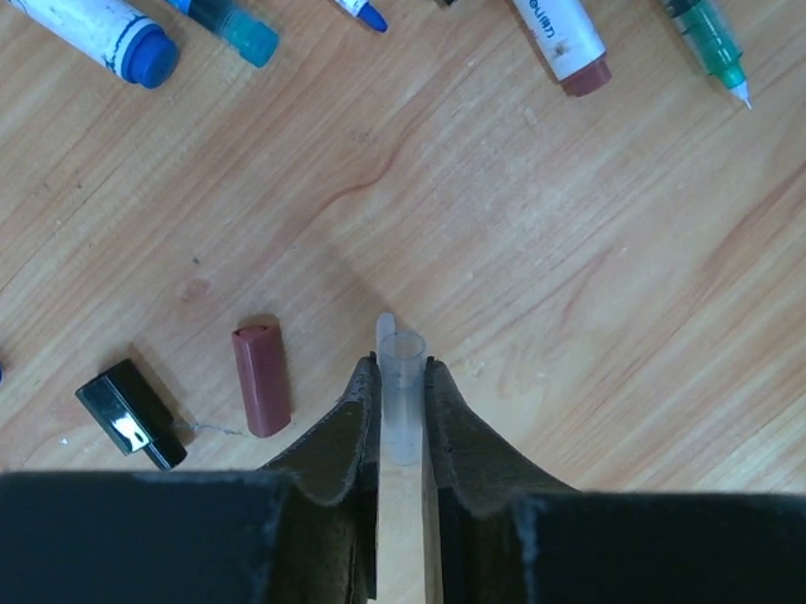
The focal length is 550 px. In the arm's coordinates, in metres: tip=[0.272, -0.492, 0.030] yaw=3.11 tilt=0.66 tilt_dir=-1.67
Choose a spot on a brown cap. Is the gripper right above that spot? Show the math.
Brown cap: at (258, 339)
Where the gripper would land: (404, 356)
Offset right in the picture ≈ -0.040 m
Offset up in the picture ≈ 0.008 m
Picture right, in the arm's axes = (cos(yaw), sin(yaw)) = (cos(3.11), sin(3.11)) = (-1.000, 0.032)
Picture up, in the arm's axes = (-sin(yaw), cos(yaw)) = (-0.032, -1.000)
Move = offset right * picture right + offset up * picture up = -0.040 * (-1.000, 0.032) + 0.008 * (-0.032, -1.000) = (0.040, -0.009) m
Target = tip + move = (0.272, -0.492) + (0.040, -0.009) = (0.312, -0.501) m
Length of the move = sqrt(0.040^2 + (-0.009)^2) = 0.041 m
Lined up (within 0.02 m)? 0.041 >= 0.02, so no
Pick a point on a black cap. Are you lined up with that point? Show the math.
Black cap: at (121, 402)
Where the gripper would land: (404, 356)
Offset right in the picture ≈ -0.078 m
Offset up in the picture ≈ -0.009 m
Picture right, in the arm's axes = (cos(yaw), sin(yaw)) = (cos(3.11), sin(3.11)) = (-1.000, 0.032)
Picture up, in the arm's axes = (-sin(yaw), cos(yaw)) = (-0.032, -1.000)
Move = offset right * picture right + offset up * picture up = -0.078 * (-1.000, 0.032) + (-0.009) * (-0.032, -1.000) = (0.078, 0.007) m
Target = tip + move = (0.272, -0.492) + (0.078, 0.007) = (0.350, -0.485) m
Length of the move = sqrt(0.078^2 + 0.007^2) = 0.078 m
Lined up (within 0.02 m)? 0.078 >= 0.02, so no
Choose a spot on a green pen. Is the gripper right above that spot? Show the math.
Green pen: at (710, 38)
Where the gripper would land: (404, 356)
Offset right in the picture ≈ 0.075 m
Offset up in the picture ≈ 0.086 m
Picture right, in the arm's axes = (cos(yaw), sin(yaw)) = (cos(3.11), sin(3.11)) = (-1.000, 0.032)
Picture up, in the arm's axes = (-sin(yaw), cos(yaw)) = (-0.032, -1.000)
Move = offset right * picture right + offset up * picture up = 0.075 * (-1.000, 0.032) + 0.086 * (-0.032, -1.000) = (-0.078, -0.084) m
Target = tip + move = (0.272, -0.492) + (-0.078, -0.084) = (0.194, -0.576) m
Length of the move = sqrt((-0.078)^2 + (-0.084)^2) = 0.115 m
Lined up (within 0.02 m)? 0.115 >= 0.02, so no
